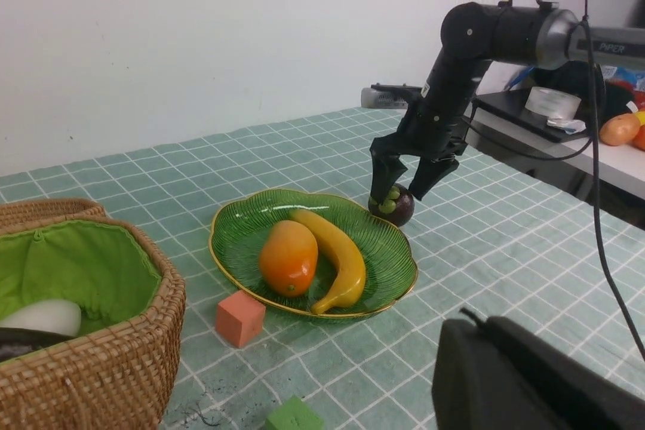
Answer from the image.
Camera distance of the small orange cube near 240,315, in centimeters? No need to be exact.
Depth: 54 cm.

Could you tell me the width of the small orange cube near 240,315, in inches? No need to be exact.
Roughly 2 in.

